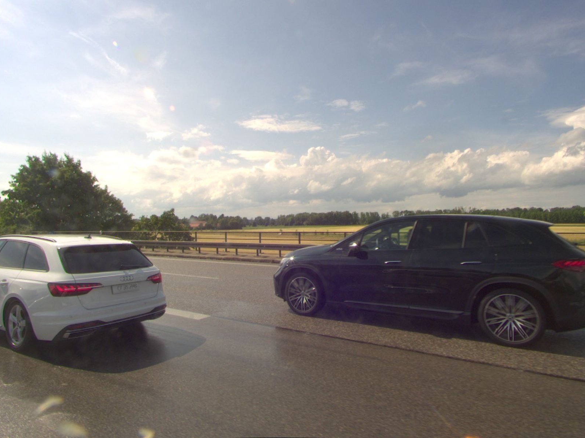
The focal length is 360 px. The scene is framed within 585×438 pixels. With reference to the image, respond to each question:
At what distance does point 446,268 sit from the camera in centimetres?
501

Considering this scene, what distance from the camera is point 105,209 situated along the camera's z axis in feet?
123

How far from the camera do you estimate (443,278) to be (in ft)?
16.1

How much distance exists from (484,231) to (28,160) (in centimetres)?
4223

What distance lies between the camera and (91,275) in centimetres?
419

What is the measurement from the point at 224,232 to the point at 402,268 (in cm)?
1542

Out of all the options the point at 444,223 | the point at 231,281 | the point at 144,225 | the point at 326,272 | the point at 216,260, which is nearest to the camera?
the point at 444,223

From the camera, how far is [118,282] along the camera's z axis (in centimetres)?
437

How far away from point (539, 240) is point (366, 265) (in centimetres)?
220

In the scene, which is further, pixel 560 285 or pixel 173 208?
pixel 173 208

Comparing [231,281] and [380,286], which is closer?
[380,286]

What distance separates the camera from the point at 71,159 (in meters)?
36.6

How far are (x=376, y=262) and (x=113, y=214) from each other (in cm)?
3946

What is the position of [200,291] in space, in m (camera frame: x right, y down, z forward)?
(-2.24, 1.69, 8.61)

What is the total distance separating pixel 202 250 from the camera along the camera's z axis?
2083 centimetres

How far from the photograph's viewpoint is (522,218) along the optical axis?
4.81 m

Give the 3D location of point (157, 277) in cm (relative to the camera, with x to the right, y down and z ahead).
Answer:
(-190, 79, 497)

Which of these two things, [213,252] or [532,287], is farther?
[213,252]

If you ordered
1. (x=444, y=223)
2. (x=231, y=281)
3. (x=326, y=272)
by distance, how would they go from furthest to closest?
(x=231, y=281) > (x=326, y=272) > (x=444, y=223)

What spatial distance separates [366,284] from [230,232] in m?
14.7

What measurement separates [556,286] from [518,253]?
52 cm

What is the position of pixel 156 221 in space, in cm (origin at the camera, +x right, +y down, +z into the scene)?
(-1409, 21, 3650)

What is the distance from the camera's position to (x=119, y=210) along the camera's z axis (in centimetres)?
3960
